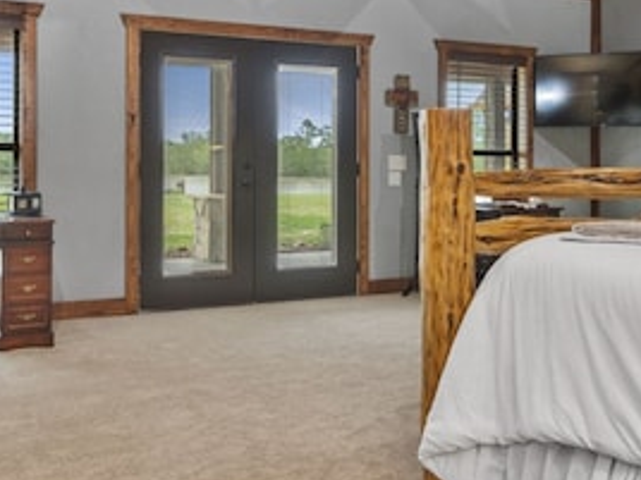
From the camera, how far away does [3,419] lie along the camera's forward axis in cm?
294

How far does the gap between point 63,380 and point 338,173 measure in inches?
118

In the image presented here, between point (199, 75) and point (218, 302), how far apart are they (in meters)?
1.73

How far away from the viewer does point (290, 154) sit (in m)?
5.56

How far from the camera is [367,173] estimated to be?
5913 mm

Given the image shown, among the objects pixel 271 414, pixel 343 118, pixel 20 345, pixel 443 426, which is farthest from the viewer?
pixel 343 118

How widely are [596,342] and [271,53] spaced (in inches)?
158

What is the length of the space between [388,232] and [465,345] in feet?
13.0

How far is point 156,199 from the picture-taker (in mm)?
5068

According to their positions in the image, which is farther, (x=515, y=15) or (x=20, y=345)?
(x=515, y=15)

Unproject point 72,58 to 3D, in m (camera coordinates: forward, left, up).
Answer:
(4.60, 1.73, 1.27)

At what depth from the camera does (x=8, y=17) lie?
4.37 metres

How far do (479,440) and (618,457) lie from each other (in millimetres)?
368

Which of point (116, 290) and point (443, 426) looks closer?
point (443, 426)

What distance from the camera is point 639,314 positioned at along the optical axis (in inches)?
72.2

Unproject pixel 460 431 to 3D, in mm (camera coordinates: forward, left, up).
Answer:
(2152, -382, -532)

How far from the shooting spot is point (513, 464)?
2.16 metres

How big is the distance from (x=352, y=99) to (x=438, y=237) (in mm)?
3726

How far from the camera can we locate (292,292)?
5686mm

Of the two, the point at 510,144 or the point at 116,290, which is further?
the point at 510,144

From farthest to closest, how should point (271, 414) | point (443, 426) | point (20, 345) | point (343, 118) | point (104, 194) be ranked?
1. point (343, 118)
2. point (104, 194)
3. point (20, 345)
4. point (271, 414)
5. point (443, 426)

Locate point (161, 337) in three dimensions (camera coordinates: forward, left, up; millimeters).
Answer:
(4370, 1006, -599)

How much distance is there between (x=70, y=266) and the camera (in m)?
4.77
